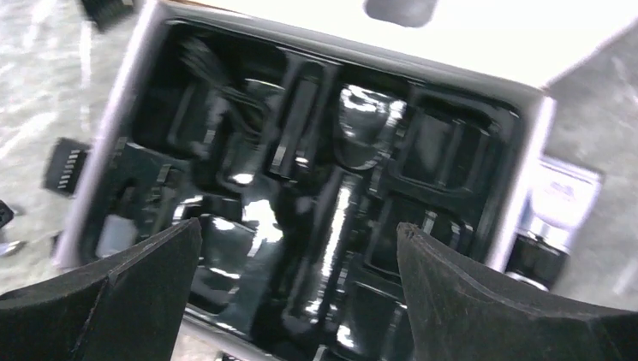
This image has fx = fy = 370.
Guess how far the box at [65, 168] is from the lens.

About 12.6 inches

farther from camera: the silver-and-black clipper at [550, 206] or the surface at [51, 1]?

The surface at [51, 1]

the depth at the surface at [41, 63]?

About 13.8 inches

